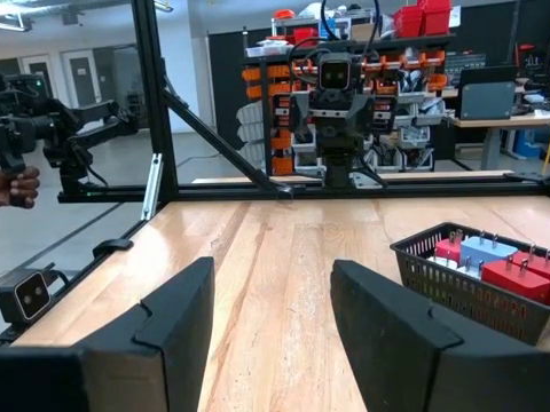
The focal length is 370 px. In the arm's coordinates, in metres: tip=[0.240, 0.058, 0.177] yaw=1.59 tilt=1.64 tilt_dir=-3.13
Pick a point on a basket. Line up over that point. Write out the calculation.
Basket: pixel (517, 316)
Spot straight below the gripper: below the picture
Error right in the picture ≈ 0.226 m
Error up in the picture ≈ 0.182 m
Picture right, in the arm's axes = (cos(yaw), sin(yaw)) = (cos(1.59), sin(1.59)) = (-0.019, 1.000)
Picture up, in the arm's axes = (-sin(yaw), cos(yaw)) = (-1.000, -0.019)
Move = error right × picture right + error up × picture up = 0.226 × (-0.019, 1.000) + 0.182 × (-1.000, -0.019) = (-0.186, 0.223) m
New position = tip + move = (0.240, 0.058) + (-0.186, 0.223) = (0.054, 0.281) m
Length of the move = √((-0.186)² + 0.223²) = 0.290 m
Lined up to begin with (within 0.02 m)? 0.290 ≥ 0.02, so no
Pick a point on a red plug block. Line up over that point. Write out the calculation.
Red plug block: pixel (510, 276)
Spot straight below the gripper: below the picture
Error right in the picture ≈ 0.233 m
Error up in the picture ≈ 0.206 m
Picture right, in the arm's axes = (cos(yaw), sin(yaw)) = (cos(1.59), sin(1.59)) = (-0.019, 1.000)
Picture up, in the arm's axes = (-sin(yaw), cos(yaw)) = (-1.000, -0.019)
Move = error right × picture right + error up × picture up = 0.233 × (-0.019, 1.000) + 0.206 × (-1.000, -0.019) = (-0.210, 0.229) m
New position = tip + move = (0.240, 0.058) + (-0.210, 0.229) = (0.030, 0.287) m
Length of the move = √((-0.210)² + 0.229²) = 0.311 m
Lined up to begin with (within 0.02 m)? 0.311 ≥ 0.02, so no
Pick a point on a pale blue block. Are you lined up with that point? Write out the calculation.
Pale blue block: pixel (481, 251)
Spot straight below the gripper: below the picture
Error right in the picture ≈ 0.238 m
Error up in the picture ≈ 0.256 m
Picture right, in the arm's axes = (cos(yaw), sin(yaw)) = (cos(1.59), sin(1.59)) = (-0.019, 1.000)
Picture up, in the arm's axes = (-sin(yaw), cos(yaw)) = (-1.000, -0.019)
Move = error right × picture right + error up × picture up = 0.238 × (-0.019, 1.000) + 0.256 × (-1.000, -0.019) = (-0.261, 0.233) m
New position = tip + move = (0.240, 0.058) + (-0.261, 0.233) = (-0.021, 0.291) m
Length of the move = √((-0.261)² + 0.233²) = 0.350 m
Lined up (within 0.02 m)? 0.350 ≥ 0.02, so no
